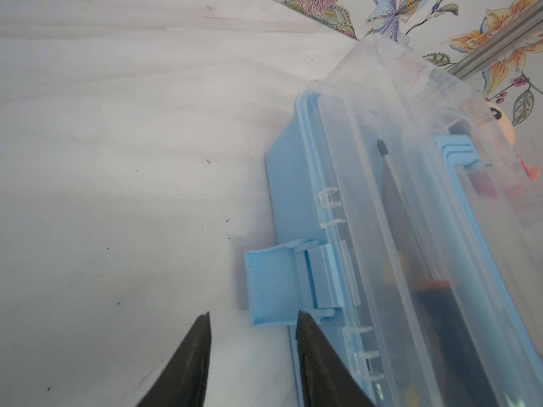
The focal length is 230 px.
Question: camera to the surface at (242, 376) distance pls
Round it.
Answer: 6 inches

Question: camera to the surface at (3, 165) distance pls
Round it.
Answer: 5 inches

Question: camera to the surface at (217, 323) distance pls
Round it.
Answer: 6 inches

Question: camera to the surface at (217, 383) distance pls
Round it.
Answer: 6 inches

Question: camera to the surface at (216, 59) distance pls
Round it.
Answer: 10 inches

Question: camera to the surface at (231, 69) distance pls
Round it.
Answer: 10 inches

